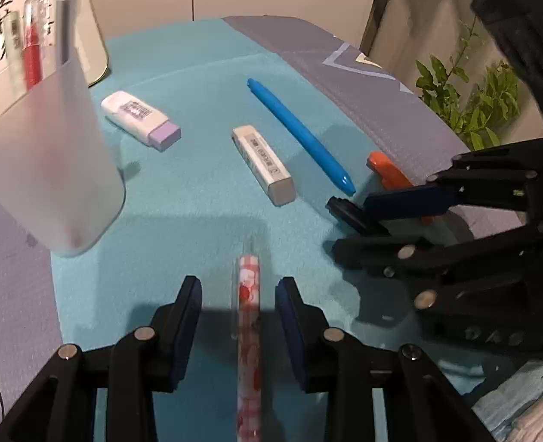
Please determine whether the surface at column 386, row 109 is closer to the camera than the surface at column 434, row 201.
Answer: No
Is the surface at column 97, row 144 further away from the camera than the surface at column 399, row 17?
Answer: No
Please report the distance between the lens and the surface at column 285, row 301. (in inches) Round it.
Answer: 4
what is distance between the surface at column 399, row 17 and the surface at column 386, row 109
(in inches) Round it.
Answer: 27
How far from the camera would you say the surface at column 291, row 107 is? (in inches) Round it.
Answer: 8
